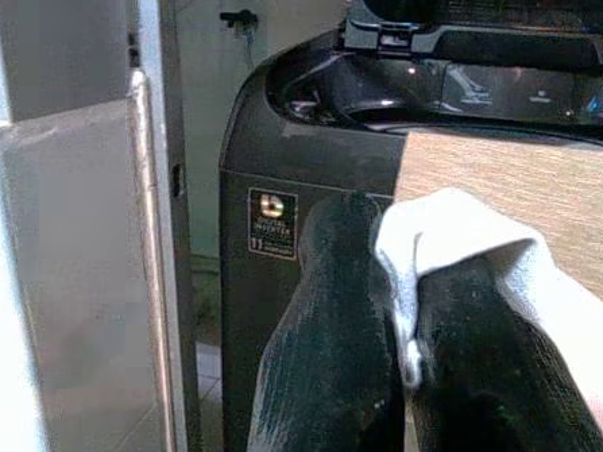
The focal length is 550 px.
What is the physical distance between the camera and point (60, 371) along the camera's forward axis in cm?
40.0

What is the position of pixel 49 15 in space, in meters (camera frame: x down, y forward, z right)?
(-0.137, 0.353, -0.163)

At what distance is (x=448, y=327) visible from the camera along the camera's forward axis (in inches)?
2.52

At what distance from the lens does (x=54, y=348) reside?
1.283 feet

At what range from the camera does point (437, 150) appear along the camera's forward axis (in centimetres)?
39.1

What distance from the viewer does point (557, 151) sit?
0.370 m

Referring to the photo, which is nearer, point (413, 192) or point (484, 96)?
point (413, 192)

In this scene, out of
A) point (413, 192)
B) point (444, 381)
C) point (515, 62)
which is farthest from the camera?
point (515, 62)

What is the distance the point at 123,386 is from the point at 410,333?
0.452m

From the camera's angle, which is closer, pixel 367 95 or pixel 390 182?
pixel 390 182

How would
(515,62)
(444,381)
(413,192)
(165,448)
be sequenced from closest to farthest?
(444,381)
(413,192)
(165,448)
(515,62)

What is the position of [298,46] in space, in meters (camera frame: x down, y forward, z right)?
(-0.211, 0.625, -0.003)

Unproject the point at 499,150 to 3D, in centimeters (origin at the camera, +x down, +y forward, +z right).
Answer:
(-5.4, 37.6, 14.2)

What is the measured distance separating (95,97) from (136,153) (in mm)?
60

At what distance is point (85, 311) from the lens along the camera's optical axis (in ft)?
1.362

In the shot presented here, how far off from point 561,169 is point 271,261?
245mm

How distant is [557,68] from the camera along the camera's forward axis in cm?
70.6

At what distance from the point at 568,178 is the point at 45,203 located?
14.10 inches

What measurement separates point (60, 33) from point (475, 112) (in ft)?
1.871

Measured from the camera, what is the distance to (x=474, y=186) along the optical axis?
387mm

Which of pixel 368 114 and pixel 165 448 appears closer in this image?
pixel 165 448

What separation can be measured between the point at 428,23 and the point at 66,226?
0.547m

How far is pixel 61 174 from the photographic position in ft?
1.231
